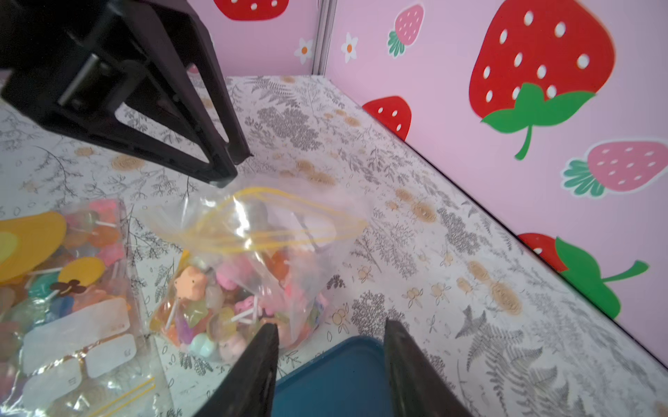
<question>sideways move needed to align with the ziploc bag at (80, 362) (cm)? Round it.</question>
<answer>Left: 18 centimeters</answer>
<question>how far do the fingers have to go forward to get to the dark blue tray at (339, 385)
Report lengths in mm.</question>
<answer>51 millimeters</answer>
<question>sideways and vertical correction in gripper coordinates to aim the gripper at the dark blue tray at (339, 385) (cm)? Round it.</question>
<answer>Right: 1 centimeter and down: 13 centimeters</answer>
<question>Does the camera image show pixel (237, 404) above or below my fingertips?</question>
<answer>Below</answer>
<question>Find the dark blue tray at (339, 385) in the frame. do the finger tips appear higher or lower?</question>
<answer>Higher</answer>
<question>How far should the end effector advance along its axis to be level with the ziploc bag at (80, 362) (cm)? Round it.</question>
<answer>4 centimeters</answer>
